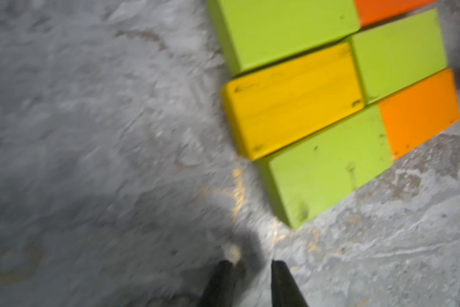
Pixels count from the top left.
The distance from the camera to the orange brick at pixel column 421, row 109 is 12 cm.
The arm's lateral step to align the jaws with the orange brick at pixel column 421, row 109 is 9 cm to the right.
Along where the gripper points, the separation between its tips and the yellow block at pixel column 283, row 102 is 3 cm.
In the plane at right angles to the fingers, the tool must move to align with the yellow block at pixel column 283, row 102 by 1 cm to the right and 6 cm up.
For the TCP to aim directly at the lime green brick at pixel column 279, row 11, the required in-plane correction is 1 cm to the right and 9 cm up.
